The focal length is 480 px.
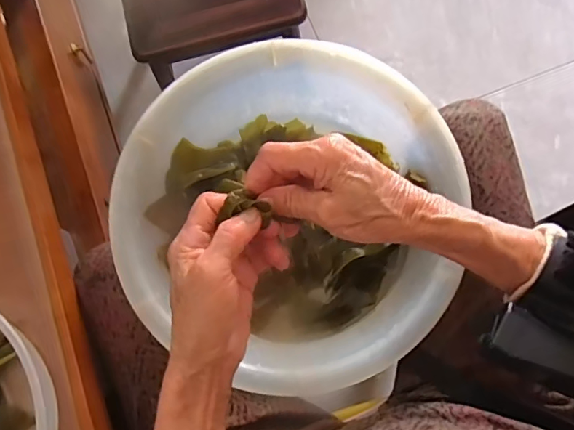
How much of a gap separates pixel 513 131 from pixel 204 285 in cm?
86.9

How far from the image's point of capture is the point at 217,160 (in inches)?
21.02

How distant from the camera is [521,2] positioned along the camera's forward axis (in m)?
1.03

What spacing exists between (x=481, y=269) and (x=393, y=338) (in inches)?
4.94

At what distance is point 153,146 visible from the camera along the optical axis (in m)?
0.47

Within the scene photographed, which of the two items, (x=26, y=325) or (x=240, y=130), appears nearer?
(x=26, y=325)

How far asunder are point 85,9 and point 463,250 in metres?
0.98

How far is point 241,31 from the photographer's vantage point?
74.4cm

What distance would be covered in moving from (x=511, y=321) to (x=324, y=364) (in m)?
0.18

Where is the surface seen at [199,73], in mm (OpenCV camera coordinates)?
(-83, -134, 454)

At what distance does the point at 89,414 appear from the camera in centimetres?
39.7

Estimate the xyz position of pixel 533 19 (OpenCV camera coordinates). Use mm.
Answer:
(532, -421, 1028)

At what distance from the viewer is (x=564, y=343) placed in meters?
0.29

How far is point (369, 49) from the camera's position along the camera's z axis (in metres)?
1.02

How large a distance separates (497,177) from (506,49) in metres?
0.70

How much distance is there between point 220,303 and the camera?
29.8 cm

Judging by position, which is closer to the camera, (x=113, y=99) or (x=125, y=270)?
(x=125, y=270)

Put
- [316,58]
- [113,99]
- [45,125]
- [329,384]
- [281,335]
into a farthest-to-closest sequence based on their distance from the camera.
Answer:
1. [113,99]
2. [45,125]
3. [281,335]
4. [316,58]
5. [329,384]

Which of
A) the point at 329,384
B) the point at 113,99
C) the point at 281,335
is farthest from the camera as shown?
the point at 113,99

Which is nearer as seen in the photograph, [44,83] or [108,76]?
[44,83]

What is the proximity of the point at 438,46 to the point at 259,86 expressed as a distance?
626 mm

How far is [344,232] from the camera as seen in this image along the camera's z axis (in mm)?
306

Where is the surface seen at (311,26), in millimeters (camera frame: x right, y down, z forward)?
(52, -407, 1031)
